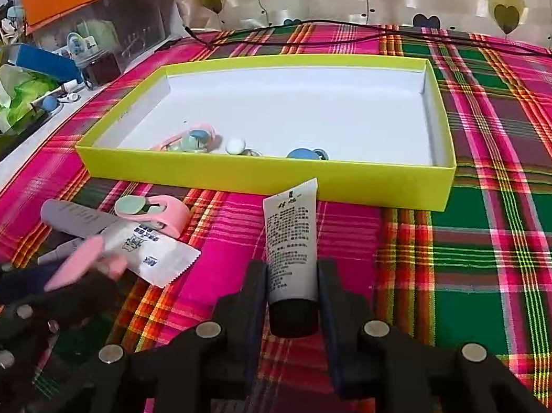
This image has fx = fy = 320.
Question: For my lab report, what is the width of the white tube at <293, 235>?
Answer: roughly 0.020 meters

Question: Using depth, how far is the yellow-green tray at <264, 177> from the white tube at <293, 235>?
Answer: roughly 0.072 meters

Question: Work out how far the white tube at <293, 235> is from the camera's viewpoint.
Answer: roughly 0.126 meters

